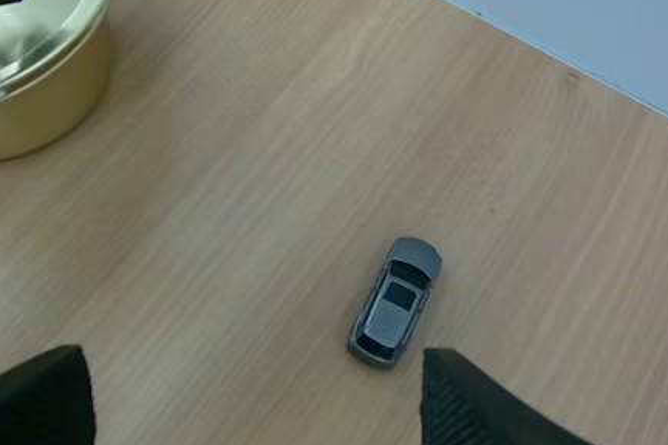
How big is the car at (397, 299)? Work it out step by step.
Real size ≈ 6.7 cm
Opposite edges: (366, 363), (426, 241)
Size in the image = √((426 − 366)² + (363 − 241)²) = 136 px
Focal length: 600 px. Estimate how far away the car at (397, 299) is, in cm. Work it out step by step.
Distance from the camera = focal length × real size / size in the image = 600 × 6.7 / 136 = 29.6 cm
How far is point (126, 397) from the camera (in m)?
0.274
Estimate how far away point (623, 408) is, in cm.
28.0
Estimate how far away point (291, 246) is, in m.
0.311
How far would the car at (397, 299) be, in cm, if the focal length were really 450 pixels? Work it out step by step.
Distance from the camera = focal length × real size / size in the image = 450 × 6.7 / 136 = 22.2 cm
